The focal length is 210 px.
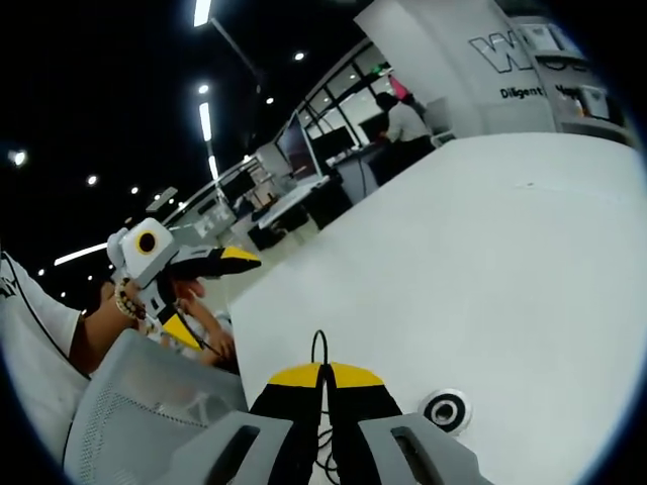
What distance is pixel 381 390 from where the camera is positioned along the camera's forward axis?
0.071m

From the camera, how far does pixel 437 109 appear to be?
1535 millimetres

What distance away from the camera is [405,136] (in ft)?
5.366

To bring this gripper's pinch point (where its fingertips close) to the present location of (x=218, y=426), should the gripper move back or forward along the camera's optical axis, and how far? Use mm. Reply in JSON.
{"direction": "back", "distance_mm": 81}

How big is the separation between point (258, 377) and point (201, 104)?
3.104 meters

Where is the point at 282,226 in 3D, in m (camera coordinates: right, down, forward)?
(-0.805, -0.584, 3.884)

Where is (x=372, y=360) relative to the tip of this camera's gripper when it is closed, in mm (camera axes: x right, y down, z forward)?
(43, 42, 71)

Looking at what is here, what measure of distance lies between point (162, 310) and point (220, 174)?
19.055 ft

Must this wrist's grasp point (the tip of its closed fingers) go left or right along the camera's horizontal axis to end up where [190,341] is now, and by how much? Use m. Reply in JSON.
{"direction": "left", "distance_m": 0.134}

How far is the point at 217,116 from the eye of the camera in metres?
2.573

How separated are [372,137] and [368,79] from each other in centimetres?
107.9

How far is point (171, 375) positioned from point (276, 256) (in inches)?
117.48

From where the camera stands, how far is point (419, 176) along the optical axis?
584 mm

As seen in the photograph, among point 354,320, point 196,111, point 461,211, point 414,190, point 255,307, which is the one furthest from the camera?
point 196,111

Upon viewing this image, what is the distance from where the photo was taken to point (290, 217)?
367.7 centimetres

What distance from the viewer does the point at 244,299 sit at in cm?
49.4

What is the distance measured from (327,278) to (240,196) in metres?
3.492

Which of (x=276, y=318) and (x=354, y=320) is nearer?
(x=354, y=320)

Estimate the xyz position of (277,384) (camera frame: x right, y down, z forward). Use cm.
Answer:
(-2.0, 5.1, 7.5)

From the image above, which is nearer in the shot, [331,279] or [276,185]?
[331,279]

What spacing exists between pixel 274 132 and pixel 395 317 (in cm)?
569.3

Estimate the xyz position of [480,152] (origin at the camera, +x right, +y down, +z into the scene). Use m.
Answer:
(0.511, -0.351, 0.504)

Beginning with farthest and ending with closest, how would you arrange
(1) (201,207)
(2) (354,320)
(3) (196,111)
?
(1) (201,207) > (3) (196,111) > (2) (354,320)

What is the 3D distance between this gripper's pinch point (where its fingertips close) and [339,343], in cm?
12.1

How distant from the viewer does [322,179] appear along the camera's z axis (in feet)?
2.004

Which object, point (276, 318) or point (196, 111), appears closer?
point (276, 318)

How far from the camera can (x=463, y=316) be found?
0.175m
